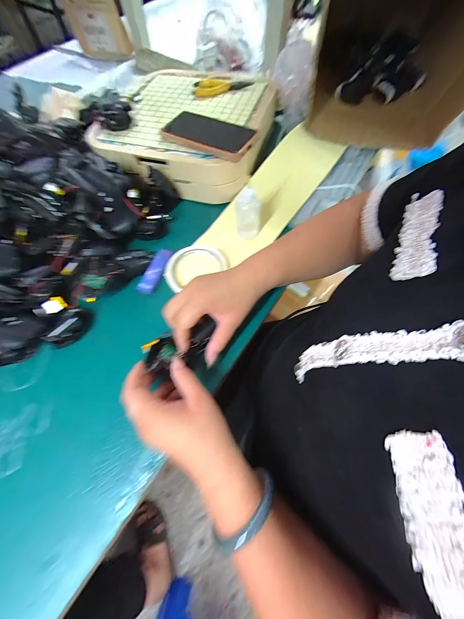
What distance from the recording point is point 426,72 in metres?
0.500

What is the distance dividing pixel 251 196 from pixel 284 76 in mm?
375

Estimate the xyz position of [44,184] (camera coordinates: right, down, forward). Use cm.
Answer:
(-28.9, -19.2, 34.7)

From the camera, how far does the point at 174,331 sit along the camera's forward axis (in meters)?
0.276

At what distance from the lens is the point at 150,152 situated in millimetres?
380

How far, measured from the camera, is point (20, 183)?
0.324 metres

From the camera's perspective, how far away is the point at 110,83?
60.9 centimetres

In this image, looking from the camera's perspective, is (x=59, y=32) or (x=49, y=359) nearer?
(x=49, y=359)

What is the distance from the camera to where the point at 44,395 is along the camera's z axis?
29.4cm

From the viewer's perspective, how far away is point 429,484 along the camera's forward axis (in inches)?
4.29

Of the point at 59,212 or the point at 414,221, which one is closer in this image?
the point at 414,221

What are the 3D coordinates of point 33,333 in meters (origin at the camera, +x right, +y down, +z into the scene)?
(-0.262, 0.032, 0.297)

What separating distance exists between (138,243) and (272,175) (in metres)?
0.277

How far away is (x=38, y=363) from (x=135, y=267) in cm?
18.6

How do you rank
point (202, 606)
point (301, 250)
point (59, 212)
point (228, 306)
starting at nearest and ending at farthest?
point (228, 306), point (301, 250), point (59, 212), point (202, 606)

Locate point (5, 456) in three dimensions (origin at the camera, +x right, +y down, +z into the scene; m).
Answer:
(-0.270, 0.175, 0.269)

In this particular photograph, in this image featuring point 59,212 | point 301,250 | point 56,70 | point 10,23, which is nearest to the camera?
point 301,250

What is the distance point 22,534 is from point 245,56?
3.382 ft

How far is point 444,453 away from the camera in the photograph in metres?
0.110

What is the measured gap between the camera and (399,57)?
52.9 centimetres

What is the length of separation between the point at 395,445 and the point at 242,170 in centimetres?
40.4

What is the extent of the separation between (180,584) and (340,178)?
123.4 cm

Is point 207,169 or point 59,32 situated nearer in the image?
point 207,169
